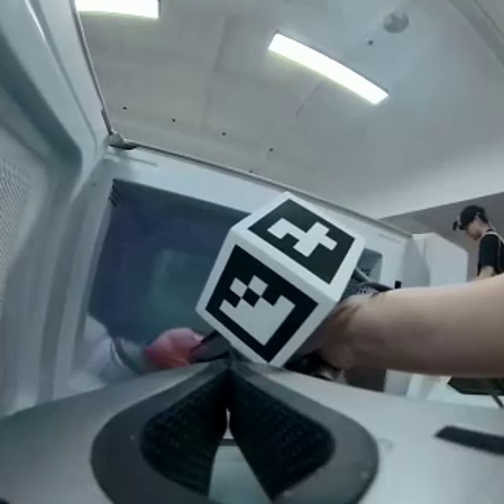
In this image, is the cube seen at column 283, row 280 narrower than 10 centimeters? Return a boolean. true
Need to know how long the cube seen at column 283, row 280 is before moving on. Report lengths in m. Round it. Maybe 0.10 meters.
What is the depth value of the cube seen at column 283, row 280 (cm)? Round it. Roughly 11 centimeters.
